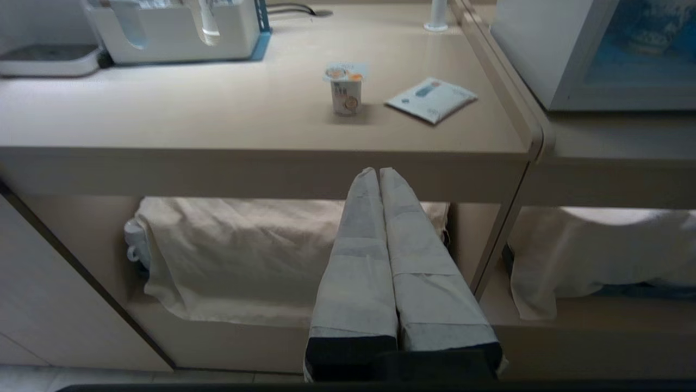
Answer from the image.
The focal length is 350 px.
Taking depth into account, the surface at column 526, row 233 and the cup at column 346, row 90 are 58 centimeters apart.
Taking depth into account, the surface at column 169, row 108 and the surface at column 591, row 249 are 87 centimeters apart.
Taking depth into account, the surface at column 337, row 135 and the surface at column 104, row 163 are 35 centimeters apart.
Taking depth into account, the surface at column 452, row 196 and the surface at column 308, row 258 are 40 centimeters apart.
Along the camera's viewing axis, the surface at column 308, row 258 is 82 centimeters out.
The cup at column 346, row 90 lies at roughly 52 centimeters from the camera.
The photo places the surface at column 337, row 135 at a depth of 51 centimeters.
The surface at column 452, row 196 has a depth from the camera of 54 centimeters.
